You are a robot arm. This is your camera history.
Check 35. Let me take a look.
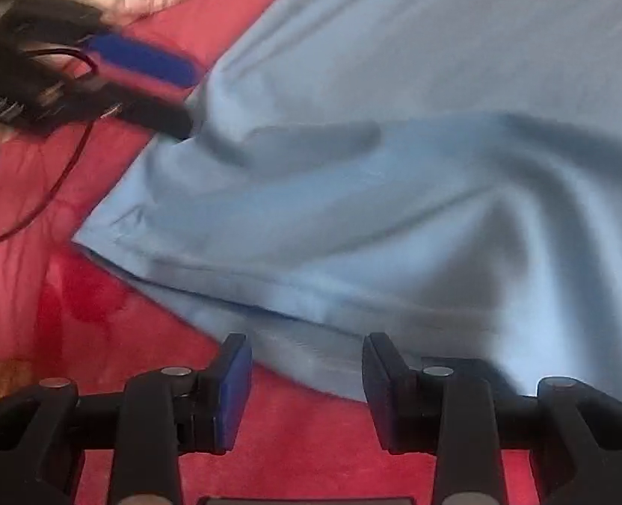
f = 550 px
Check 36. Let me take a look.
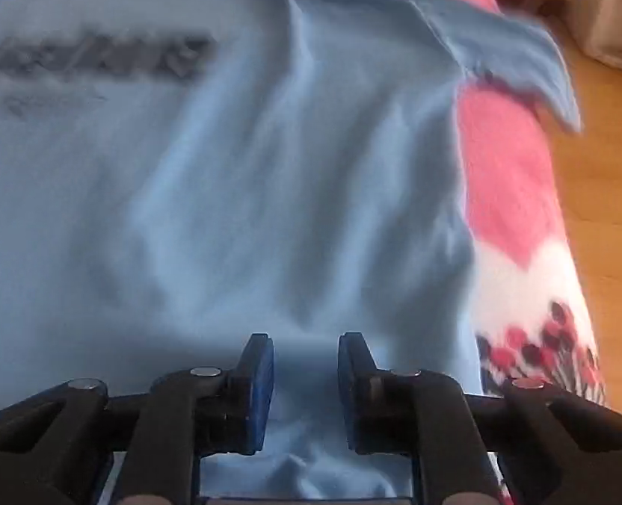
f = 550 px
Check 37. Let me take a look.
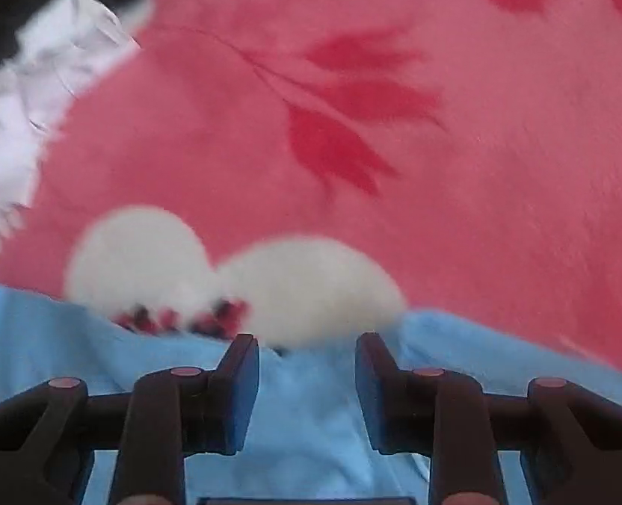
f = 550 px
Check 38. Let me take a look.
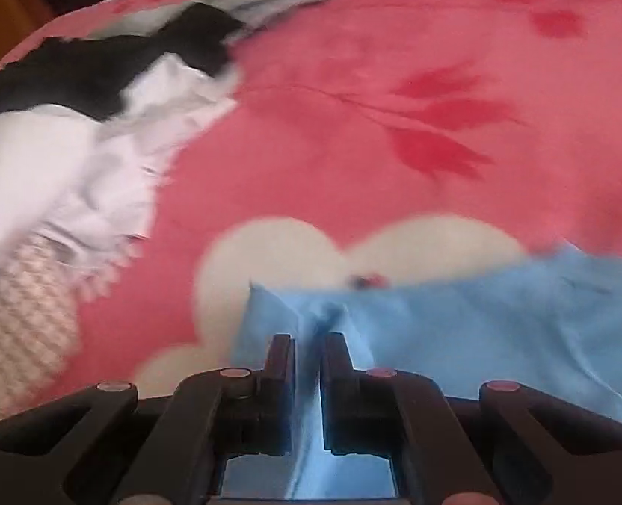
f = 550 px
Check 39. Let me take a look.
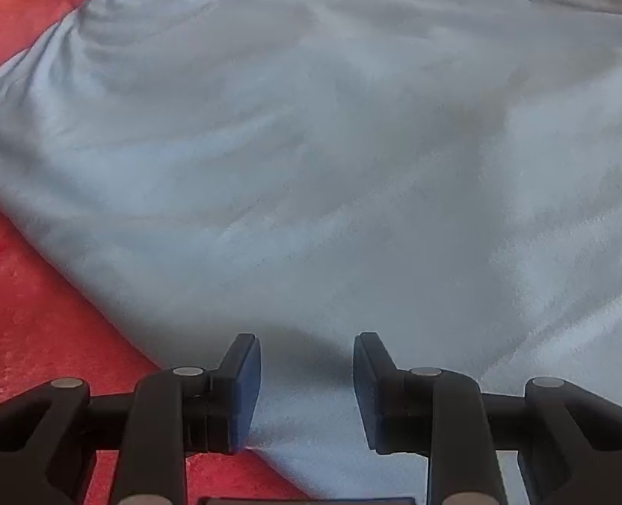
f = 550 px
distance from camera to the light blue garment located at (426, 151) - 21.8 cm.
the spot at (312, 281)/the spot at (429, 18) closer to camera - The spot at (312, 281).
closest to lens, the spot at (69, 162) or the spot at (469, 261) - The spot at (469, 261).
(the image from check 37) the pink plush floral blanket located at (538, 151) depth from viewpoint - 26.2 cm.
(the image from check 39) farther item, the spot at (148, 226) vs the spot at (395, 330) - The spot at (148, 226).
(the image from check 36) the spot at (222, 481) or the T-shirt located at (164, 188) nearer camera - The spot at (222, 481).
